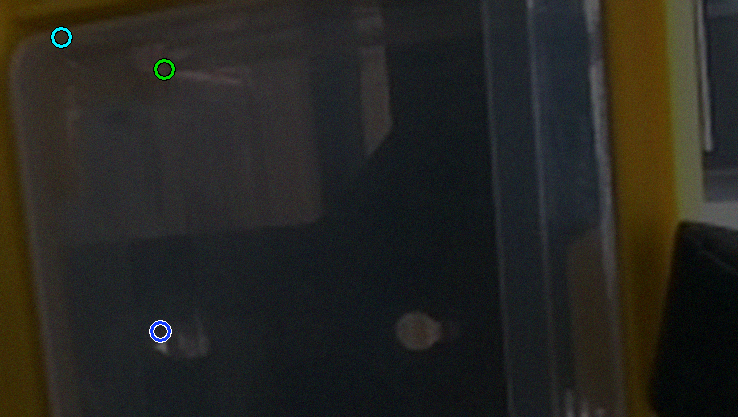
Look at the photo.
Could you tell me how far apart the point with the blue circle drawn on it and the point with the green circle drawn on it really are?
40 millimetres
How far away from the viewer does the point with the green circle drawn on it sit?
124 millimetres
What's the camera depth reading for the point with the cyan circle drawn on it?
124 millimetres
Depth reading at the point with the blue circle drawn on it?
131 millimetres
